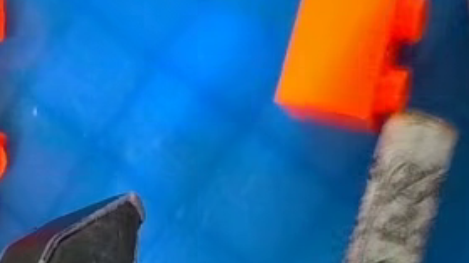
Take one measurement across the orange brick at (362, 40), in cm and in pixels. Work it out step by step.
Real size ≈ 2.6 cm
Edge pixels: (295, 25), (409, 52)
Apparent size = √((409 − 295)² + (52 − 25)²) = 117 px
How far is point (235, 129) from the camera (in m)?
0.15
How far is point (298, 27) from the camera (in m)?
0.13
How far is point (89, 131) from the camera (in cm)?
15.7
